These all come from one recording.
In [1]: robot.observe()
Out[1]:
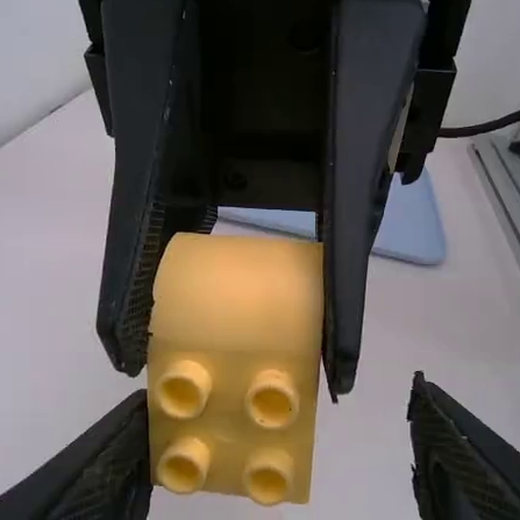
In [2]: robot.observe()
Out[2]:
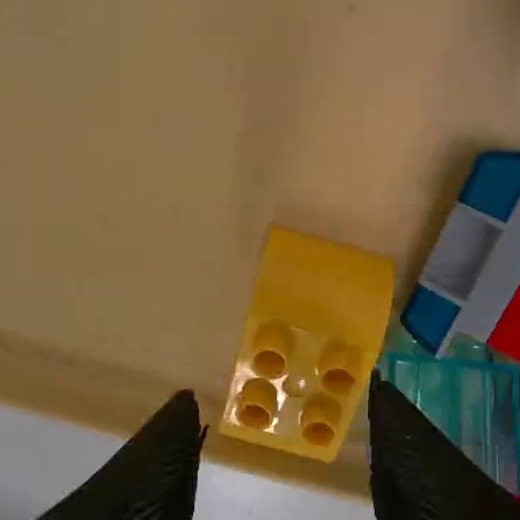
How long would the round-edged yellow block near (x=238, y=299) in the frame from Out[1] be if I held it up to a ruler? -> Around 0.047 metres.
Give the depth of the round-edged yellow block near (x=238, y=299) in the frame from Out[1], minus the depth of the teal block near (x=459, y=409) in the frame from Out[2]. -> -0.036 metres.
